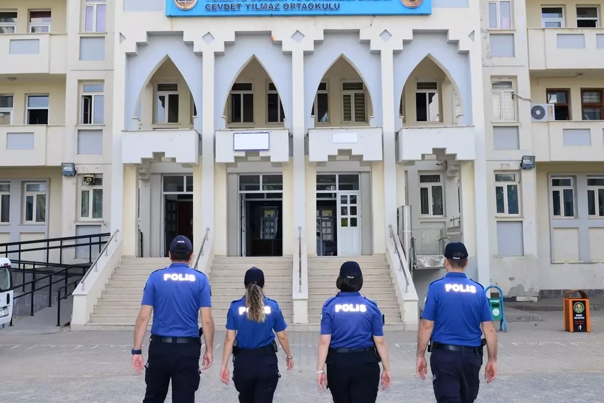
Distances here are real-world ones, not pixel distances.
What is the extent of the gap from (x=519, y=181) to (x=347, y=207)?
5700 mm

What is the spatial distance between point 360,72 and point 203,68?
4691mm

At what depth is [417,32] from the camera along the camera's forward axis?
18.8 metres

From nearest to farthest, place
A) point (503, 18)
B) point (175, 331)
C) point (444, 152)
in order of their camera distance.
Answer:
point (175, 331)
point (444, 152)
point (503, 18)

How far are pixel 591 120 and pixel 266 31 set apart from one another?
1139cm

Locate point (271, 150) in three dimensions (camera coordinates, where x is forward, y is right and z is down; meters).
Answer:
(18.09, -0.87, -1.49)

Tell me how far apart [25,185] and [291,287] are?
11.5m

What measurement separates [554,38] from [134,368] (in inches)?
781

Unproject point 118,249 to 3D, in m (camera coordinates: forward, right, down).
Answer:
(17.87, -5.23, 1.36)

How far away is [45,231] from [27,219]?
957 millimetres

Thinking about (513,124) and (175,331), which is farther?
(513,124)

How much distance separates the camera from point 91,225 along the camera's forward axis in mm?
20668

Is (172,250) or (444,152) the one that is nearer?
(172,250)

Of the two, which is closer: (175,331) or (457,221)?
(175,331)

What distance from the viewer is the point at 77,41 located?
20893 mm

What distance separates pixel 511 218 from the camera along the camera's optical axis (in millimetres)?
20506

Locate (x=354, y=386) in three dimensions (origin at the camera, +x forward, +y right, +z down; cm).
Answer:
(506, 42, 148)

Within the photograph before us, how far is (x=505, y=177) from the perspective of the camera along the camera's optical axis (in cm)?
2087

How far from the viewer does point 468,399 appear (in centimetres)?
521

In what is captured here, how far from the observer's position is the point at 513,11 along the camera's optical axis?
21.1m

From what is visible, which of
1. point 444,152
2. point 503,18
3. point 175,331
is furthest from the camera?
point 503,18

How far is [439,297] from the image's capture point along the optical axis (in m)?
5.39

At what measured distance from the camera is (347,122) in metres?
21.4
